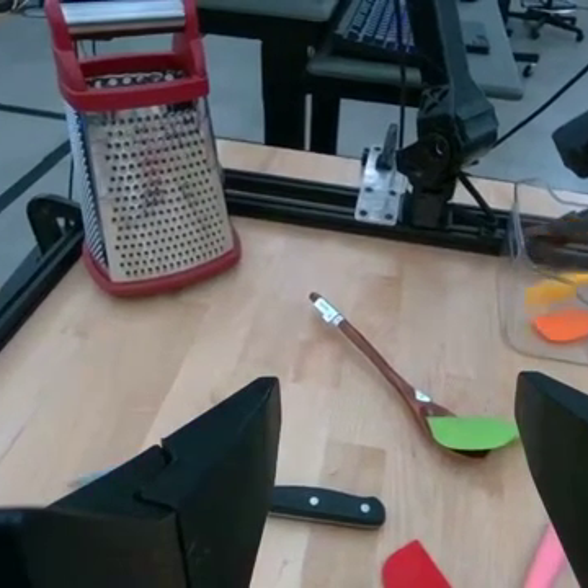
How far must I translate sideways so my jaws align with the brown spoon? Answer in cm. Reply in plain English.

The left/right gap between the gripper fingers and the brown spoon measures 5.0 cm to the right.

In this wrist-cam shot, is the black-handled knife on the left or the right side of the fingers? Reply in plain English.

The lateral correction needed for the black-handled knife is to the left.

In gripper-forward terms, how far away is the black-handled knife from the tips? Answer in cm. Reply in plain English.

Measured along the approach axis, the fingertips are short of the black-handled knife by 20.1 cm.

